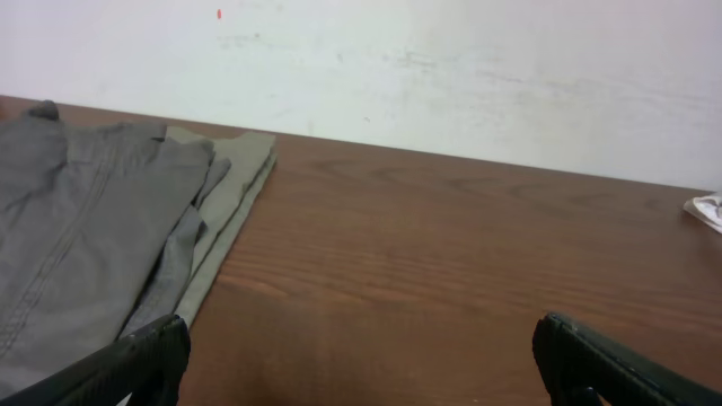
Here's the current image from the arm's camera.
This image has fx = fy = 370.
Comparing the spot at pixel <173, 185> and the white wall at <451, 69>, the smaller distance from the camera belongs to the spot at pixel <173, 185>.
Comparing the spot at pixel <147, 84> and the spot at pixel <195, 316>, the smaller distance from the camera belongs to the spot at pixel <195, 316>.
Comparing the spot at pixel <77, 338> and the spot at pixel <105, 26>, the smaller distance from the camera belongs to the spot at pixel <77, 338>.
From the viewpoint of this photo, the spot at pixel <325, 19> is 0.51 meters away.
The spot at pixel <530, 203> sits 0.53 meters from the camera.
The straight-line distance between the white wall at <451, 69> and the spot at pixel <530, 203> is 0.23 meters.
